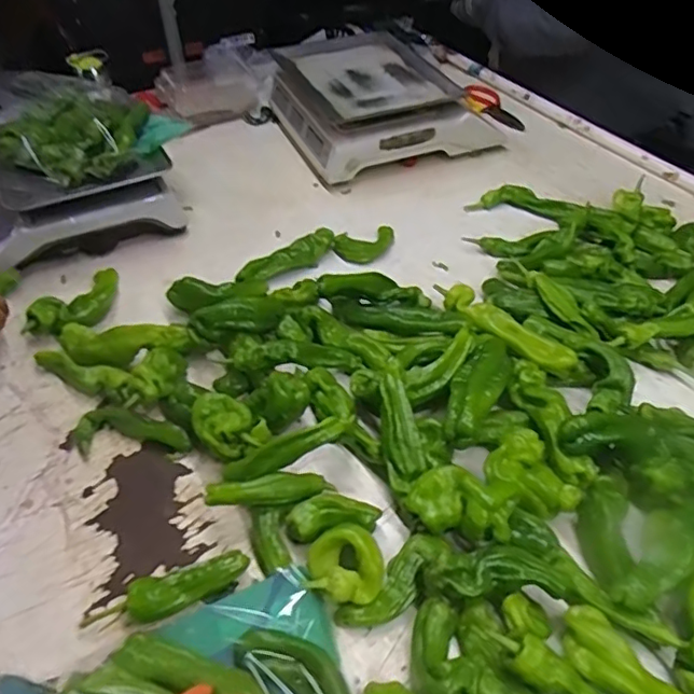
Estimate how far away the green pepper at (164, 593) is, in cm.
56.2
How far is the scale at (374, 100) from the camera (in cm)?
117.7
